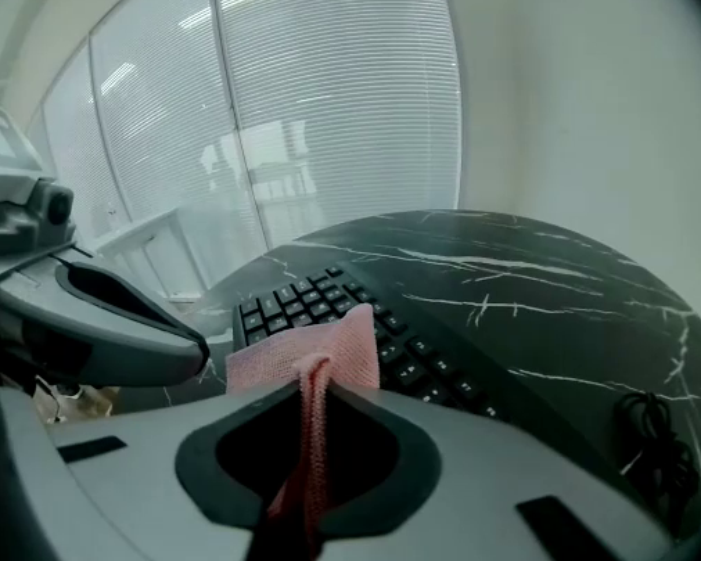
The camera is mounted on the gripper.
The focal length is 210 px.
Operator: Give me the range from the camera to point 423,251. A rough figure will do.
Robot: 29cm or so.
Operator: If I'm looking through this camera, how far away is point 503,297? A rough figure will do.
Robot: Roughly 20cm from the viewpoint.
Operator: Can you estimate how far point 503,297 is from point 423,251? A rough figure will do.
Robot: It's about 12cm.
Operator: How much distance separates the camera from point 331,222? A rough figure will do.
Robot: Close to 109cm.
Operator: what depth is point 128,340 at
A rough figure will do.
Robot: Estimated at 5cm.
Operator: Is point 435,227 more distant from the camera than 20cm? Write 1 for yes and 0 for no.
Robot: 1
